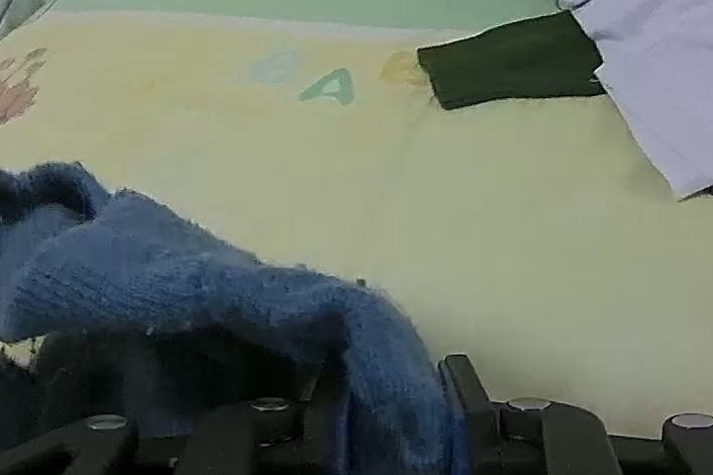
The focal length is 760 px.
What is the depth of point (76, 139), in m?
0.450
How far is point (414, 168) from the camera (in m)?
0.387
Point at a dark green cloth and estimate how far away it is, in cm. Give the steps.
Pixel: (545, 57)
Edge pixels: (422, 68), (598, 51)
Apparent size = sqrt((598 - 422)^2 + (68 - 51)^2) = 177 px
Real size: about 10.6 cm
Distance = focal length * real size / apparent size = 760 * 10.6 / 177 = 45.5 cm
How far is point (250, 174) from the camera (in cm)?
40.1
